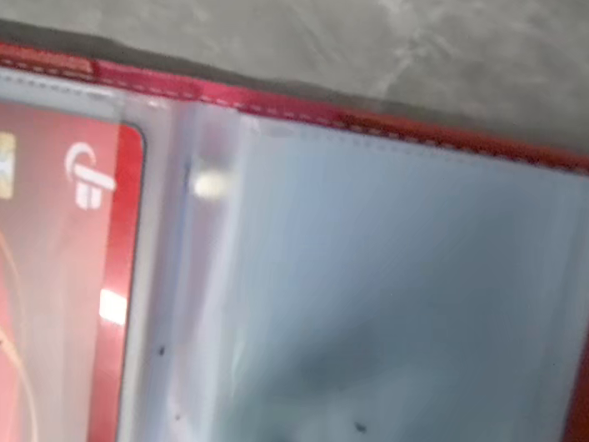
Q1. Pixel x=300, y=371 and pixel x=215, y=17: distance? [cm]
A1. Around 6.1 centimeters.

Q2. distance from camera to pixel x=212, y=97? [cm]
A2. Close to 9.7 centimeters.

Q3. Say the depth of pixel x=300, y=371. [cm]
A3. The depth is 10.5 centimeters.

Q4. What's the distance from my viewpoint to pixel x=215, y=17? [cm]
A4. It's roughly 9.6 centimeters from the lens.

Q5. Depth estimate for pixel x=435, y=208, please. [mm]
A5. Pixel x=435, y=208 sits about 96 millimeters away.

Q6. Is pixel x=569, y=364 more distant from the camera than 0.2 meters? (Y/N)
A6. N

